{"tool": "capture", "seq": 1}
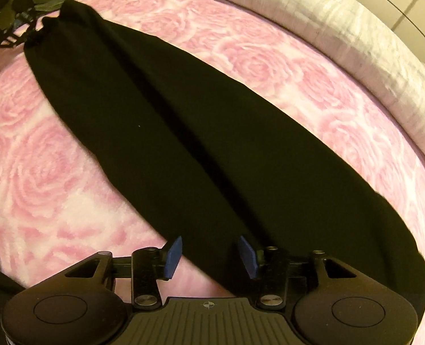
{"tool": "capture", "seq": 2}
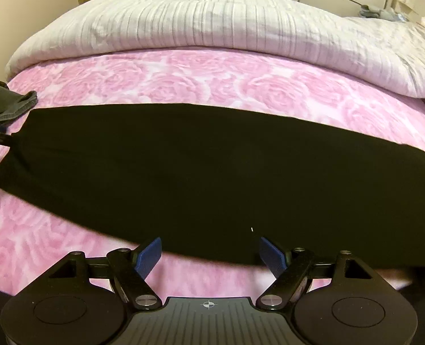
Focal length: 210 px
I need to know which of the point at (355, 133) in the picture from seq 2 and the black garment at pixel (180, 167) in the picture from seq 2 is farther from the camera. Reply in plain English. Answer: Probably the point at (355, 133) in the picture from seq 2.
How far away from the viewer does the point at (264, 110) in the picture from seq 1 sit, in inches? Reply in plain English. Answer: About 9.7 in.
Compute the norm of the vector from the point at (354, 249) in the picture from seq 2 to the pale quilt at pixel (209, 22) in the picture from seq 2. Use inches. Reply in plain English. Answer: 20.2 in or so.
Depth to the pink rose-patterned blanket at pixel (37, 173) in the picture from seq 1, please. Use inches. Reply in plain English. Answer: Roughly 6.7 in from the viewpoint.
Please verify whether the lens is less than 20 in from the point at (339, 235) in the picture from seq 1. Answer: yes
